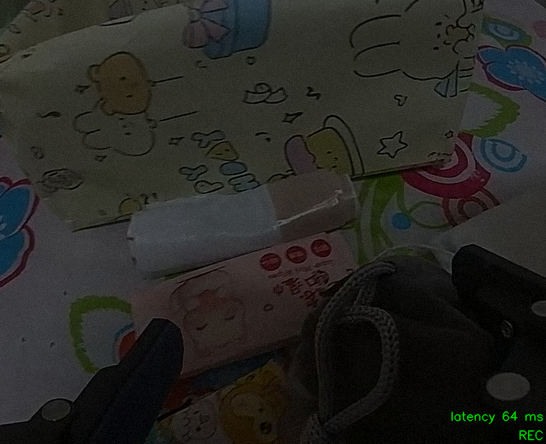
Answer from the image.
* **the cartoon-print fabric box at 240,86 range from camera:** 14.1 centimetres
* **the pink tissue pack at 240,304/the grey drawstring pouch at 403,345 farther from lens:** The pink tissue pack
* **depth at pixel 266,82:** 14.2 centimetres
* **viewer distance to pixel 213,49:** 12.7 centimetres
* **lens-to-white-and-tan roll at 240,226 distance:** 17.0 centimetres
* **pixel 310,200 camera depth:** 17.1 centimetres
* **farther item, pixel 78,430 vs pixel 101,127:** Pixel 101,127
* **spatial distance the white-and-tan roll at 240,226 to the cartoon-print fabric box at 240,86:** 5.7 centimetres
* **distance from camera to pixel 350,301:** 9.6 centimetres
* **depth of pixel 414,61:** 14.4 centimetres
